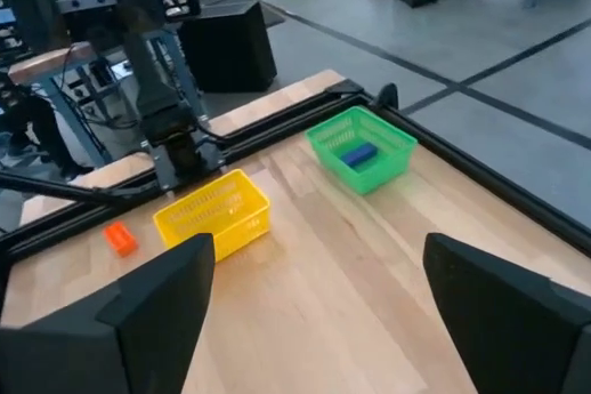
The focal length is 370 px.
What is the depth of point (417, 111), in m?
2.19
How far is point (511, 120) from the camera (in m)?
1.95
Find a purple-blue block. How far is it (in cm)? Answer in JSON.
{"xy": [363, 152], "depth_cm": 60.7}
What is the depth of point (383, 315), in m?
0.42
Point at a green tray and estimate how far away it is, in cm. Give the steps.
Location: (353, 128)
Edge pixels: (336, 174), (382, 120)
Size in pixels = √((382 − 336)² + (174 − 120)²) = 71 px
Actual size ≈ 11.9 cm
Distance from the camera = focal length × actual size ÷ size in pixels = 370 × 11.9 ÷ 71 = 62.0 cm
